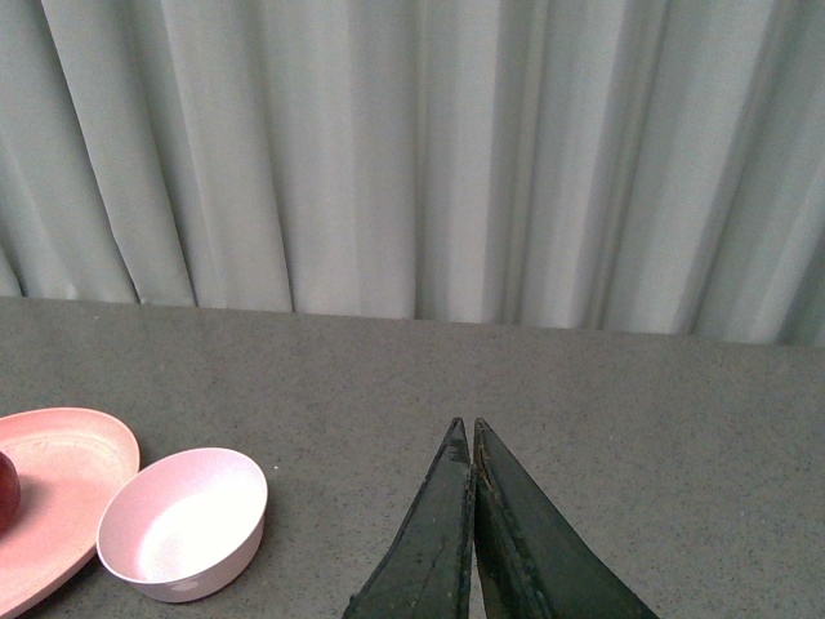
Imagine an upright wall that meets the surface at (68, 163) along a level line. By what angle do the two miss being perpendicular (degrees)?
86°

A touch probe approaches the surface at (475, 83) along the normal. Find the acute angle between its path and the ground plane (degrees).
2°

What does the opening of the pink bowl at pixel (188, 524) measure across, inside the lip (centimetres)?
11.6 centimeters

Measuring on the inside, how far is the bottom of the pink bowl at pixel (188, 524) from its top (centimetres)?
4.4 centimeters

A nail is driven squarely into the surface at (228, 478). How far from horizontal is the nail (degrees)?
24°

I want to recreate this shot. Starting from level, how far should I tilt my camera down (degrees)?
30°

